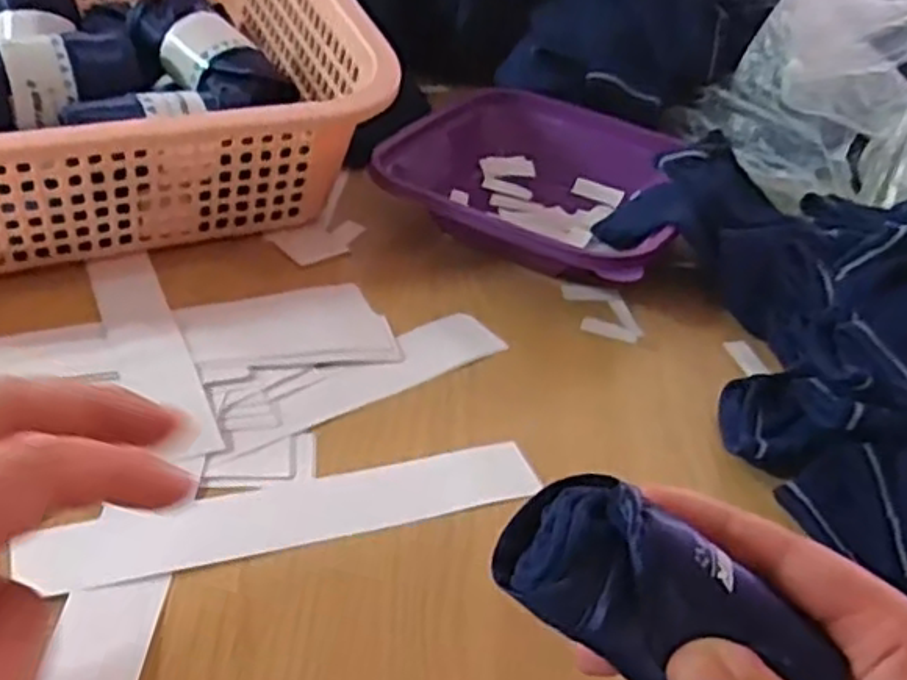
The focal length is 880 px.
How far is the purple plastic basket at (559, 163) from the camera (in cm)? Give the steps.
Edges: (378, 147), (672, 241)
True span ≈ 20.0 cm
Apparent span = sqrt((672 - 378)^2 + (241 - 147)^2) = 309 px
Depth = focal length * true span / apparent span = 880 * 20.0 / 309 = 57.0 cm
